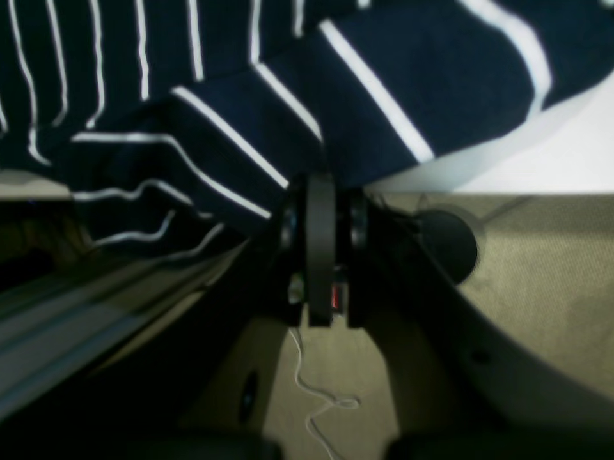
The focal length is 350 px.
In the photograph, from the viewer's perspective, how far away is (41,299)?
0.910ft

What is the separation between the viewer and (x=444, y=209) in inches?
32.65

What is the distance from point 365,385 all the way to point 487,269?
528 millimetres

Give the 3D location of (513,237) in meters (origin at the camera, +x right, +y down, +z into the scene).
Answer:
(0.491, 0.017, 0.797)

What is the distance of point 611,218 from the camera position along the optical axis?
719mm

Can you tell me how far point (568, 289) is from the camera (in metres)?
0.790

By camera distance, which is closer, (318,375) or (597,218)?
(597,218)

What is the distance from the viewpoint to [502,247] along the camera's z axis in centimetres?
81.3

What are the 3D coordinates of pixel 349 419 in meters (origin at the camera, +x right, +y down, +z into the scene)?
(0.142, 0.625, 1.146)

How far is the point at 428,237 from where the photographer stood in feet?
2.752

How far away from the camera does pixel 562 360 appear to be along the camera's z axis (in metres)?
0.848

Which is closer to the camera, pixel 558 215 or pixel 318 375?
pixel 558 215

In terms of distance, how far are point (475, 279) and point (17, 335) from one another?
0.872m

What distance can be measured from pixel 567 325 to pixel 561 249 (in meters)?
0.204

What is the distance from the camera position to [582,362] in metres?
0.833

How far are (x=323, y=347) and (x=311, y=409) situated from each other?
26.1 cm

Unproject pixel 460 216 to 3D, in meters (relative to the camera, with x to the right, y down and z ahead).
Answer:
(0.373, -0.032, 0.824)

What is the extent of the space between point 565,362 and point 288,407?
33.82 inches

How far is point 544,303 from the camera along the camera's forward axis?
820 millimetres

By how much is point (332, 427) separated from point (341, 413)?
0.241ft
